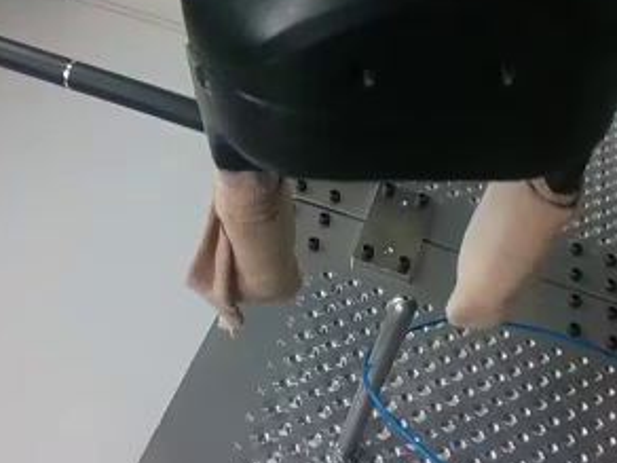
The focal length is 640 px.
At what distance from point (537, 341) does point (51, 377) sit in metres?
0.921

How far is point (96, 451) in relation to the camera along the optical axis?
106.3 cm

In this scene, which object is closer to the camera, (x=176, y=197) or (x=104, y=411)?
(x=104, y=411)

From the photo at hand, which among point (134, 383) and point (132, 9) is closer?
point (134, 383)

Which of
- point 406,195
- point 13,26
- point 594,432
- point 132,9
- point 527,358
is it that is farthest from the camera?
point 132,9

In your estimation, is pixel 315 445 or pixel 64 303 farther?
pixel 64 303

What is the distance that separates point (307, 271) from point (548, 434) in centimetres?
20.4

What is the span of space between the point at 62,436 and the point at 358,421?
0.863m

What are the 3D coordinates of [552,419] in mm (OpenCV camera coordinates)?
(167, 129, 431)

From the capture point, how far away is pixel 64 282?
127.0cm

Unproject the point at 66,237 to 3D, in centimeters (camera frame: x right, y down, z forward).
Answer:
(-49.1, 1.3, 134.2)

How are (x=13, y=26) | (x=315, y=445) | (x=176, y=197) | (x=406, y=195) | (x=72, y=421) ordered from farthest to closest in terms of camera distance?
(x=13, y=26) → (x=176, y=197) → (x=72, y=421) → (x=406, y=195) → (x=315, y=445)

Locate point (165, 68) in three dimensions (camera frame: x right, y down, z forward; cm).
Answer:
(-38.0, -43.5, 175.4)

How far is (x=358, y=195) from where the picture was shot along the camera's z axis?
553 millimetres

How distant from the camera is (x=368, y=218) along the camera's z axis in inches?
20.80

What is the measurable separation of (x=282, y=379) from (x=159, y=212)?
1.051m

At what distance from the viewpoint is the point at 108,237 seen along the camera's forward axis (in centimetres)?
135.4

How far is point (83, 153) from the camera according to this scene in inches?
59.61

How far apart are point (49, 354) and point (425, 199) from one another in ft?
2.841

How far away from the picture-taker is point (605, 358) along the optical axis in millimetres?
470

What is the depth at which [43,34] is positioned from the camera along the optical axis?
5.812 feet

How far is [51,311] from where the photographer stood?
122.3 centimetres

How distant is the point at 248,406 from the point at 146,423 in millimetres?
765
